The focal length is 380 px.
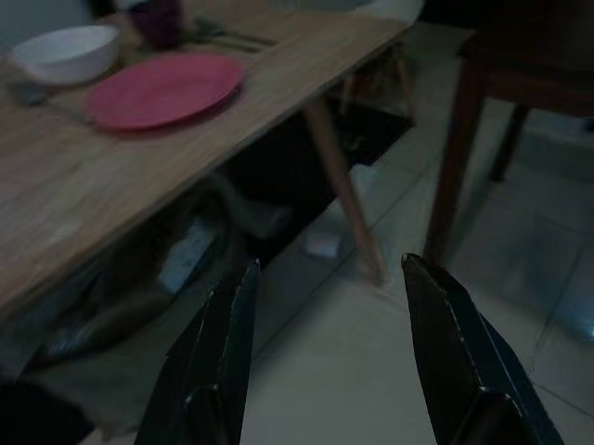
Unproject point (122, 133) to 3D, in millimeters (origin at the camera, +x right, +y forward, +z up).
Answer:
(-219, 464, 108)

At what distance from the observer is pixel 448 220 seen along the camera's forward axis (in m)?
0.796

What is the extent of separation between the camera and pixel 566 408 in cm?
77.2

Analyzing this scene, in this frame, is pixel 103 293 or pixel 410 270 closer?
pixel 410 270

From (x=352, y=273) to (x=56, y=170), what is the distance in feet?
2.515

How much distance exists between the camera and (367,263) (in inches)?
36.99

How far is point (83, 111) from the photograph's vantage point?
0.508 m

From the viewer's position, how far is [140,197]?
0.382 metres

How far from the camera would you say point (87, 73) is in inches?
21.69

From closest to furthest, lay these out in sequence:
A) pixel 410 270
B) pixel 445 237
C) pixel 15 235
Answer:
pixel 410 270 < pixel 15 235 < pixel 445 237

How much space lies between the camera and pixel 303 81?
0.512m

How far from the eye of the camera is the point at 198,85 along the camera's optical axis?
1.686 feet

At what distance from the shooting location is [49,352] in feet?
1.983

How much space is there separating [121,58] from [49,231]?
39.0 centimetres

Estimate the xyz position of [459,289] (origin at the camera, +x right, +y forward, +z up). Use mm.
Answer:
(36, 85, -15)

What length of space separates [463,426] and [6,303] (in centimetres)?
36.2

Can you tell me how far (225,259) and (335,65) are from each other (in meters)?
0.430

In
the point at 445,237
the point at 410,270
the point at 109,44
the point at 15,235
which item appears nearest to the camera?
the point at 410,270

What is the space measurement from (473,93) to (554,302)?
1.990 feet

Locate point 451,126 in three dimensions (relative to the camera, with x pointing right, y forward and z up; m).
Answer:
(0.268, 0.667, 0.168)

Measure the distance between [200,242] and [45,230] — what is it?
36.4 cm

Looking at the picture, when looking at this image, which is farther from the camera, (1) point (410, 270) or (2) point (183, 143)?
(2) point (183, 143)

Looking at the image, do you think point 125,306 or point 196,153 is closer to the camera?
point 196,153
